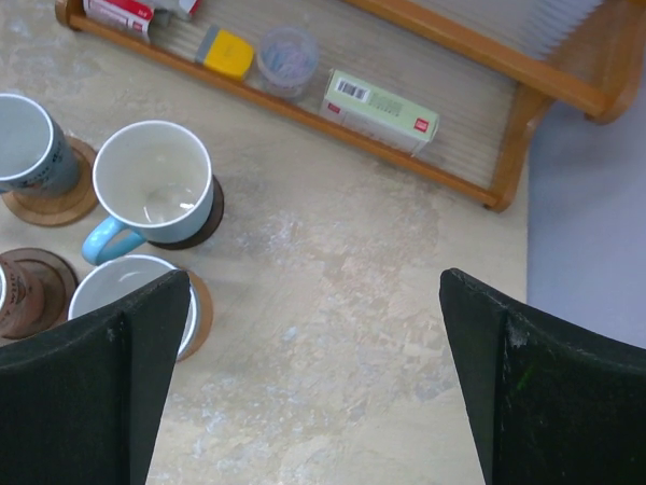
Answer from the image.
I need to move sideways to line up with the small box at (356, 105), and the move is 39 mm to the right.
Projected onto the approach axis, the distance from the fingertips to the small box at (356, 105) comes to 268 mm.
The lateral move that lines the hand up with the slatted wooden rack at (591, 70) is 237 mm to the right.
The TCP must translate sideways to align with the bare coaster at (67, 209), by 230 mm to the left.
